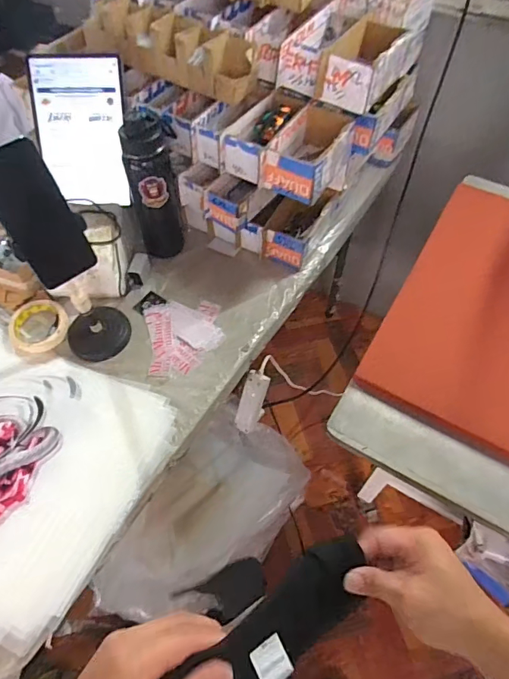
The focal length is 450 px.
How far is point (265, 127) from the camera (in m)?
0.741
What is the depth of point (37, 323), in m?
0.787
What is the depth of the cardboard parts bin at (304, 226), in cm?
88.8
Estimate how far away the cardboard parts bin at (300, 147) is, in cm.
76.0
